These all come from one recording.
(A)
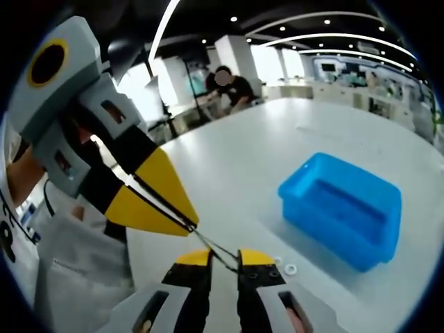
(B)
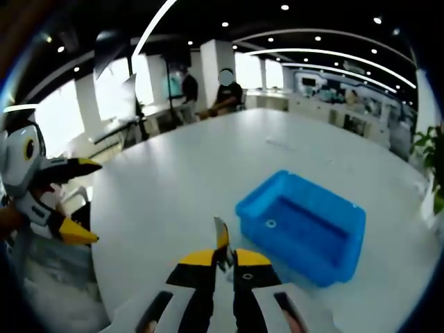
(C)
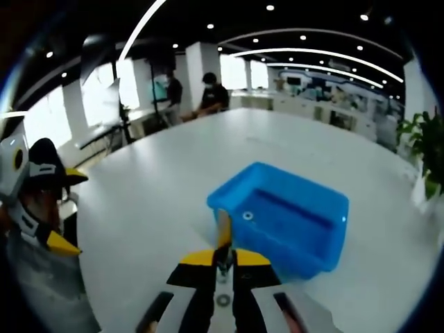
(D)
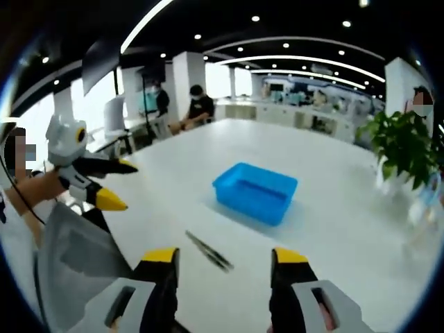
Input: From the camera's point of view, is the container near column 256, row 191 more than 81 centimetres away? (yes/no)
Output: no
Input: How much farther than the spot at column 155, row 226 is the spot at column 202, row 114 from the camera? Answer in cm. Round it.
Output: approximately 172 centimetres
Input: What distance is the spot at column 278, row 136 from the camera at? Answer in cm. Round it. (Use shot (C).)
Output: approximately 50 centimetres
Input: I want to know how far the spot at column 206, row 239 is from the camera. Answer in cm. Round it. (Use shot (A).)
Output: approximately 20 centimetres
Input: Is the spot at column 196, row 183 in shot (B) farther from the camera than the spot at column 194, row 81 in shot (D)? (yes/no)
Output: no
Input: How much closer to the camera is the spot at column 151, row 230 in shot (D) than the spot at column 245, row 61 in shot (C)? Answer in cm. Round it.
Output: 382 centimetres
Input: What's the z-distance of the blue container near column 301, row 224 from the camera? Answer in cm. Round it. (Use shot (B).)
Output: approximately 20 centimetres
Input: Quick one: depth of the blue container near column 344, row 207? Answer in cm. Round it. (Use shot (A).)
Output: approximately 17 centimetres
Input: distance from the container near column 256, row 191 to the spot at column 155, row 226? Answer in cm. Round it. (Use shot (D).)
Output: approximately 26 centimetres
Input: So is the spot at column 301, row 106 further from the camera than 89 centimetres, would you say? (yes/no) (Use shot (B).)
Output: yes
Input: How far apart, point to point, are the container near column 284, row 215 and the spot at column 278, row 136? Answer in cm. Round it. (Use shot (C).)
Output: approximately 37 centimetres
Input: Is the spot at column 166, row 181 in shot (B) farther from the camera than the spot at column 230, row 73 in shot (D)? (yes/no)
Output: no
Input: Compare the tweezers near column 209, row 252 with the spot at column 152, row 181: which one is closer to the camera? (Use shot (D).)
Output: the tweezers near column 209, row 252
